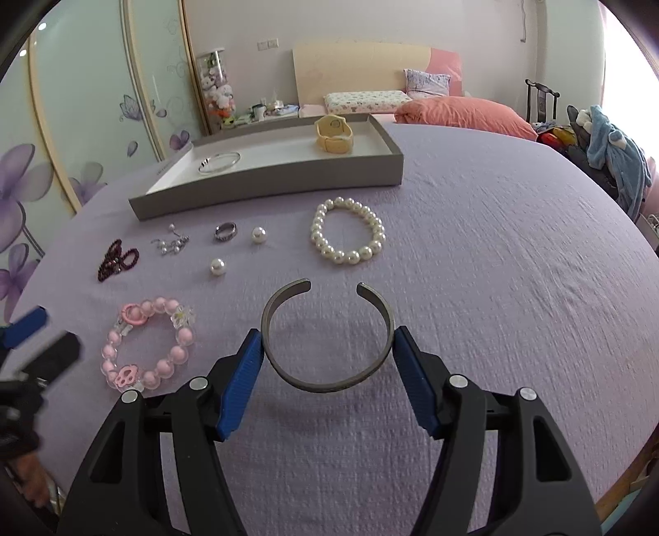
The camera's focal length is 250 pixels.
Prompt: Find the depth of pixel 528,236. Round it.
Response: 7 in.

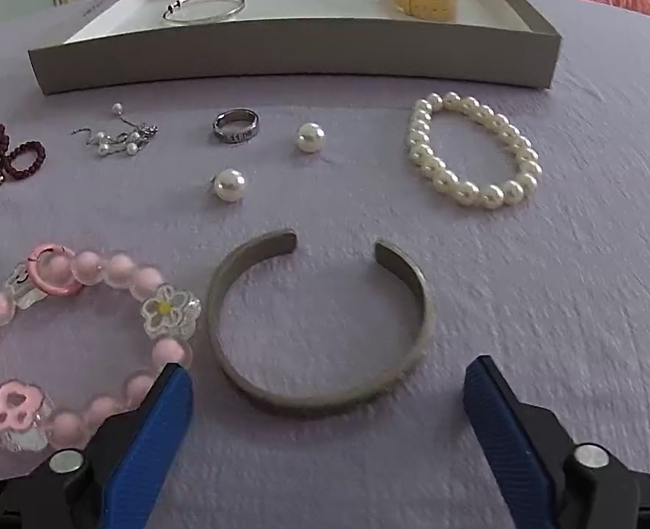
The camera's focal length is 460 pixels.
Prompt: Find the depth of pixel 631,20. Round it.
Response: 14 in.

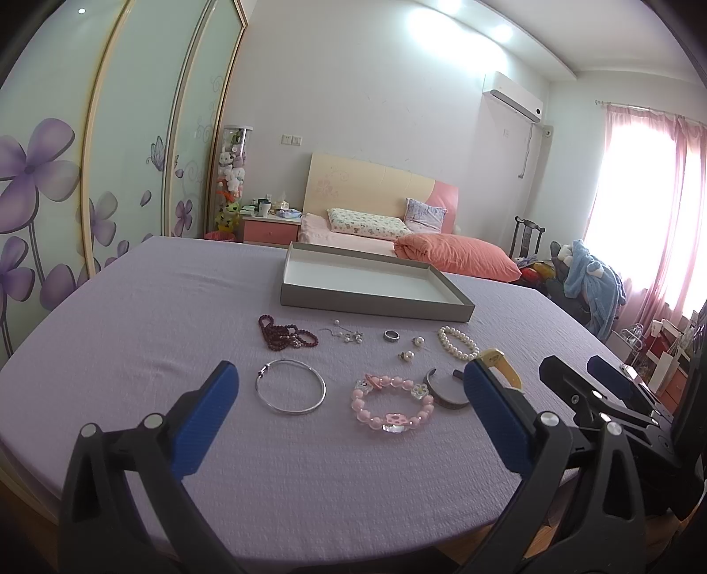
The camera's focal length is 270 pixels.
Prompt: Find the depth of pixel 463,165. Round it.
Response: 96 in.

